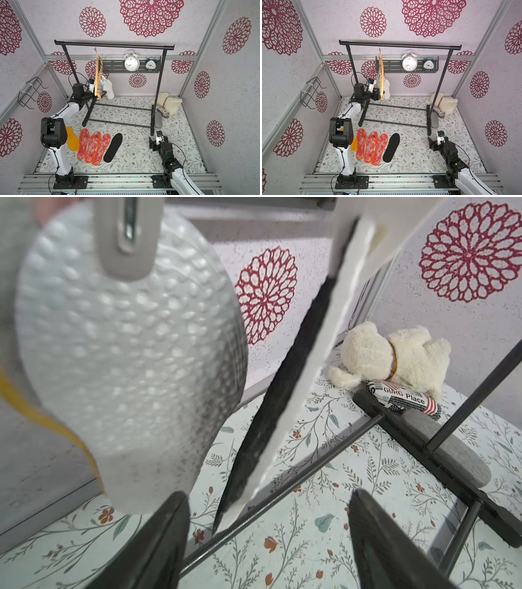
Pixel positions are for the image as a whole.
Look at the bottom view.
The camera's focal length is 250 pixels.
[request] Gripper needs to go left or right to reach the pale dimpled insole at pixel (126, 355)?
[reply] Left
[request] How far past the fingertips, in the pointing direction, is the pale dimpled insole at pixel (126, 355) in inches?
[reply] Approximately 0.5 inches
